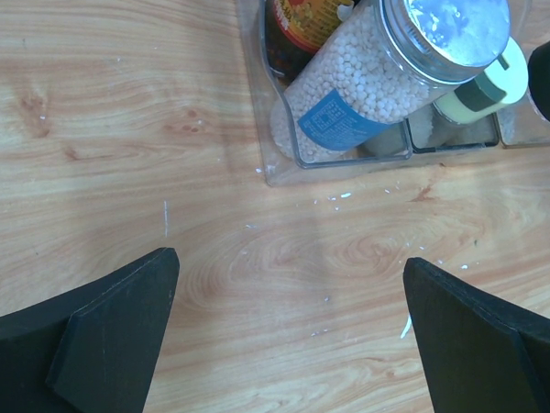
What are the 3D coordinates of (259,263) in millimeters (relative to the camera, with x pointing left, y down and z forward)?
(10, 39, 267)

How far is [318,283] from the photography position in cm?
28.0

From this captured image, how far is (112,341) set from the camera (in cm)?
10.0

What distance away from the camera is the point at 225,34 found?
0.946ft

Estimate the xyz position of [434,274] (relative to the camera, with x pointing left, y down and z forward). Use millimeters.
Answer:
(-49, 21, 118)

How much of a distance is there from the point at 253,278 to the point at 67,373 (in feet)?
0.611

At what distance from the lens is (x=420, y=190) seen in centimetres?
32.5

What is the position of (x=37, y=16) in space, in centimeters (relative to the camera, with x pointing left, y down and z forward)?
(14.5, -11.6, 24.7)

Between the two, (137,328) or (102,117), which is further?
(102,117)

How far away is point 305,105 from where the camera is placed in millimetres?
228

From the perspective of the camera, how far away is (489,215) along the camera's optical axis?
0.347 m

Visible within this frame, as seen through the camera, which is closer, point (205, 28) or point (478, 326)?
point (478, 326)

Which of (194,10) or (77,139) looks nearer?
(77,139)

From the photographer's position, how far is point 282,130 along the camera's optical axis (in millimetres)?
269

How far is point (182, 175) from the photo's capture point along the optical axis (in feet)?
0.854

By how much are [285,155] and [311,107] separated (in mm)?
65

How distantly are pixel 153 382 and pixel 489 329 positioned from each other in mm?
206

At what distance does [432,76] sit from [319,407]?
0.219 metres

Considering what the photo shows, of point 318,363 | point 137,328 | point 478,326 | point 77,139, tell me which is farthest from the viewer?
point 318,363

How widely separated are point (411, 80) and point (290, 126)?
7.3 cm

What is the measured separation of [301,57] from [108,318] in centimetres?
21.0

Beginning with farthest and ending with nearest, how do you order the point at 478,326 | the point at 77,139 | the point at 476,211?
the point at 476,211
the point at 77,139
the point at 478,326

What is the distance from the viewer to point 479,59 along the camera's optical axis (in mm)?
153
